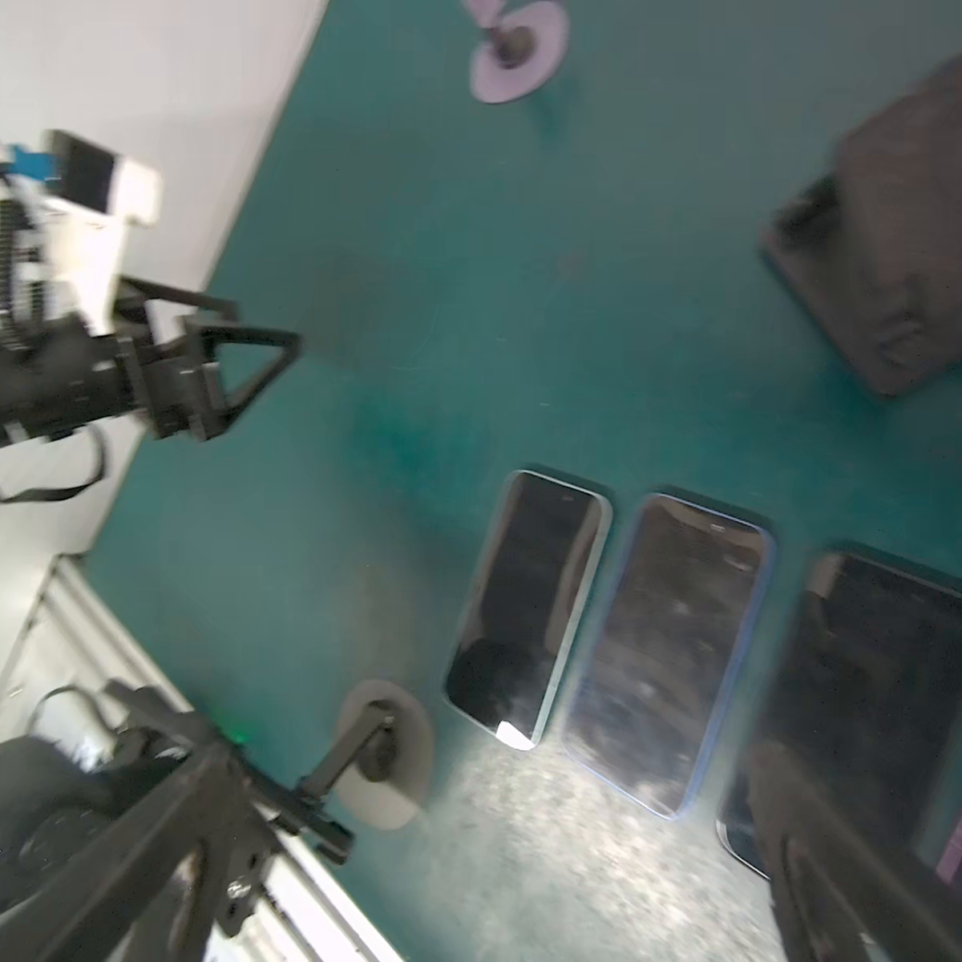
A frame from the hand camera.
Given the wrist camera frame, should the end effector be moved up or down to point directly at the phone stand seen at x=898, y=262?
up
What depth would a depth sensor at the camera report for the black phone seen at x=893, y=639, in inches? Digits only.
9.8
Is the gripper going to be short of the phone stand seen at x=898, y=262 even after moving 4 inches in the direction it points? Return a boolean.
True
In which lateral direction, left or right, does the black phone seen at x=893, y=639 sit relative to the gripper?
right
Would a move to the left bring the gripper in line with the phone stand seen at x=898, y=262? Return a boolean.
False
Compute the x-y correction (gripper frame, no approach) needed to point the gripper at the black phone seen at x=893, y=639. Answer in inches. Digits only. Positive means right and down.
[7.4, 3.6]
